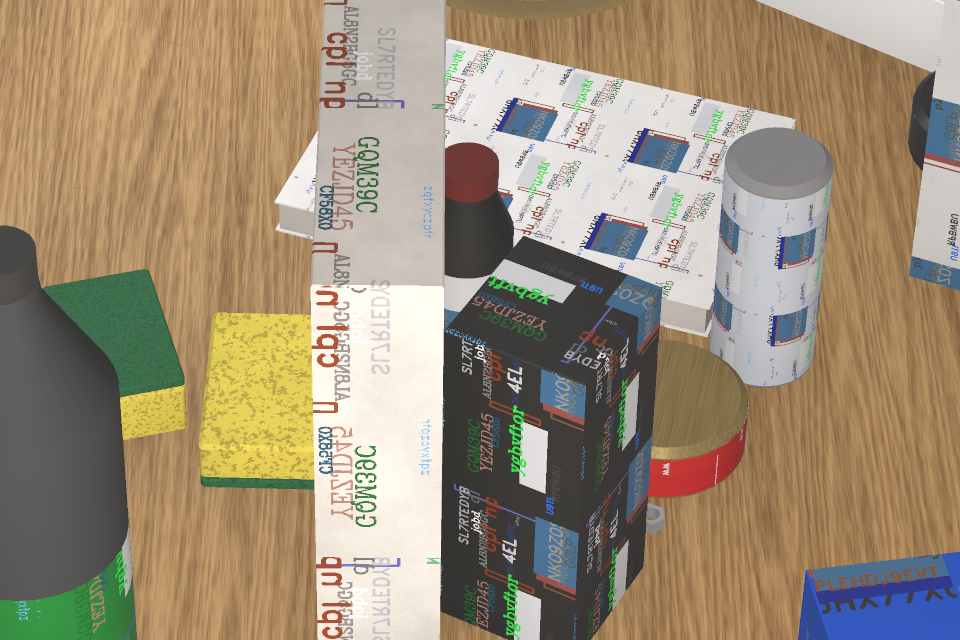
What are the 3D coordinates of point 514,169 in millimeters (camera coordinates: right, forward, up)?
(18, 1918, 80)

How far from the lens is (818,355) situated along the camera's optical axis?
1844 millimetres

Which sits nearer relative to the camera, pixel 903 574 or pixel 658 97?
pixel 903 574

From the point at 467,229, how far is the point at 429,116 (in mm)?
245

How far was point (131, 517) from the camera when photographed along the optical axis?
1.751m

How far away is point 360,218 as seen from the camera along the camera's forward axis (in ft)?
4.782

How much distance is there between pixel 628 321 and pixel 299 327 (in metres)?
0.270

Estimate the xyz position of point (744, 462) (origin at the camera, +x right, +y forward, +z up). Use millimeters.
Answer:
(131, 1786, -71)

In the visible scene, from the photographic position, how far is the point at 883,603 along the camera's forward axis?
5.272 feet

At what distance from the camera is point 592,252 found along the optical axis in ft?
6.134

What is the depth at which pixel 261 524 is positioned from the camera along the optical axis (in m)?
1.749

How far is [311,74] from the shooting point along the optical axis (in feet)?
6.584

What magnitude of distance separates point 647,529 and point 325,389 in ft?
1.067

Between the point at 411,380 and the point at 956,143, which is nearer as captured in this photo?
the point at 411,380

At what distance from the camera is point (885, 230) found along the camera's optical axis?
1917 mm

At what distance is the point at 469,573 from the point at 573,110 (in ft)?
1.198

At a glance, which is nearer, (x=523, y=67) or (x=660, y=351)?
(x=660, y=351)
